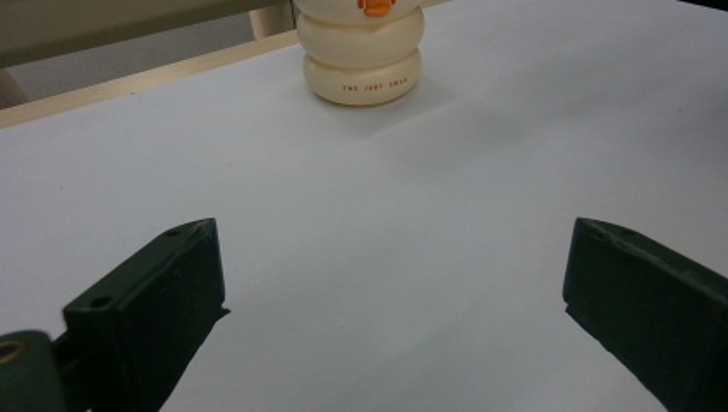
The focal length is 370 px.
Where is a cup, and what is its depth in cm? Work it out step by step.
Pixel: (361, 52)
Opposite edges: (304, 53), (418, 53)
Size in pixels = 418 − 304 = 114 px
Actual size ≈ 9.1 cm
Distance = focal length × actual size ÷ size in pixels = 370 × 9.1 ÷ 114 = 29.5 cm
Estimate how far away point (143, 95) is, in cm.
34.5
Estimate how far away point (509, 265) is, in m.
0.195
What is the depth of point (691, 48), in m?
0.367
